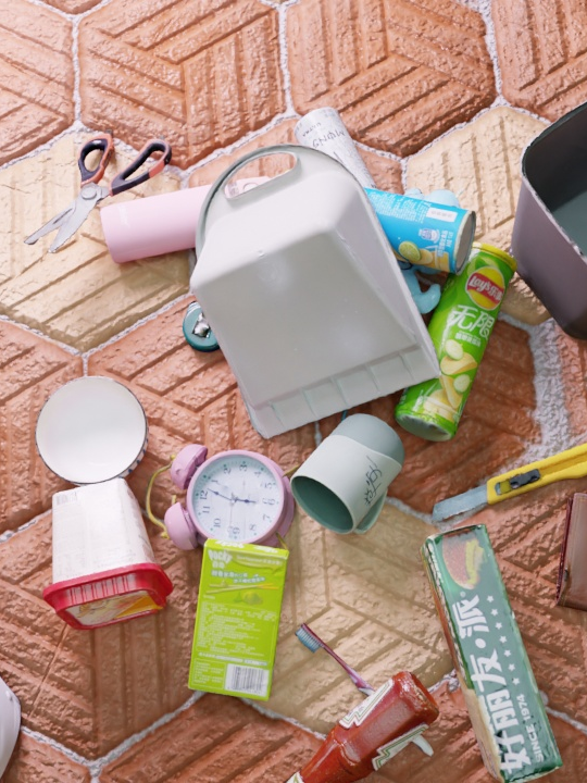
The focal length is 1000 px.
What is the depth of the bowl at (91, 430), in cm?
106.5
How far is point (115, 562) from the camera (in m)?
0.960
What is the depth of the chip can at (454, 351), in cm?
109.1
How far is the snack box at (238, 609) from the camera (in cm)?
101.0
